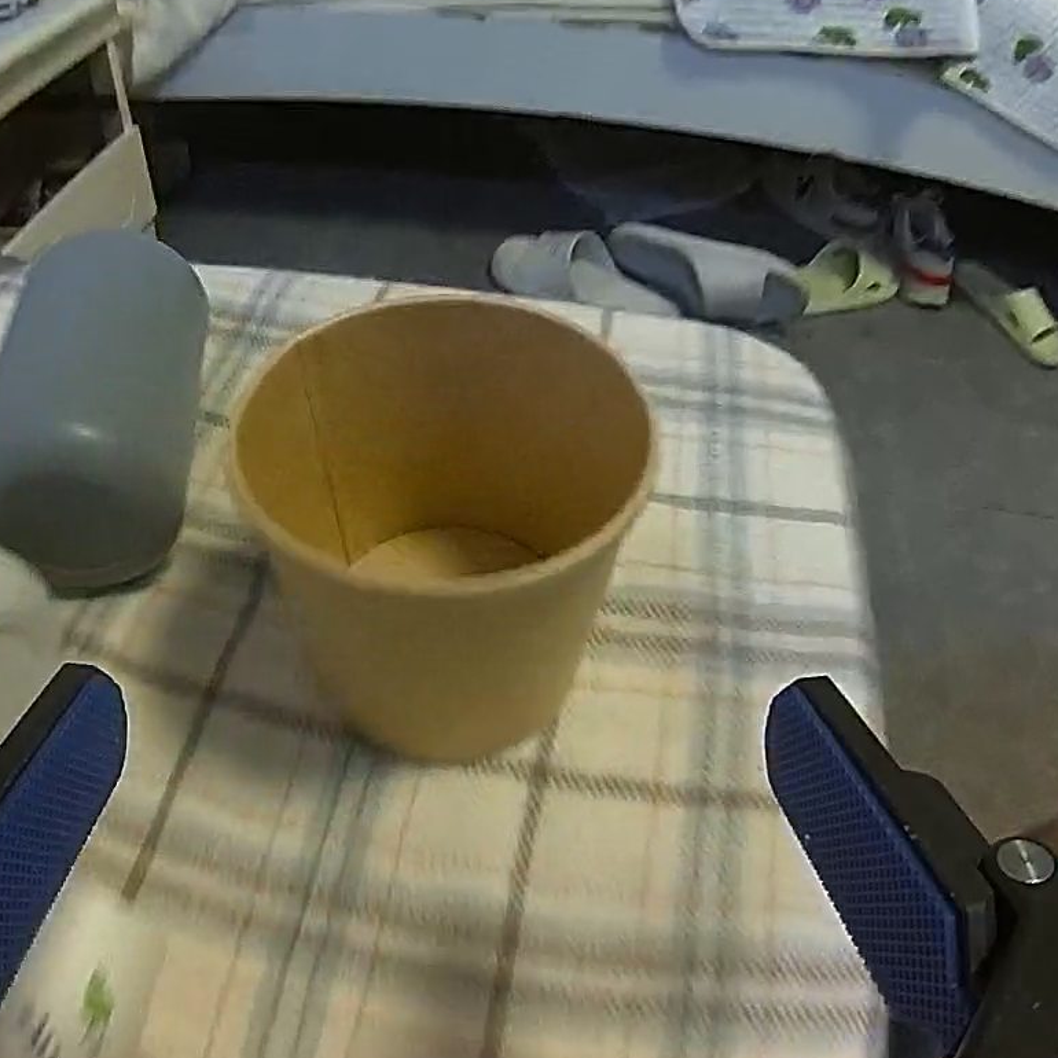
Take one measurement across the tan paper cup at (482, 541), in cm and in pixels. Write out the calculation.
True span ≈ 10.6 cm
Endpoints: (374, 308), (559, 708)
Span in the image = √((559 − 374)² + (708 − 308)²) = 441 px
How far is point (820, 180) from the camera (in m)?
1.273
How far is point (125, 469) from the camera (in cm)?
21.4
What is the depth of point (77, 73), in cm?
100.3
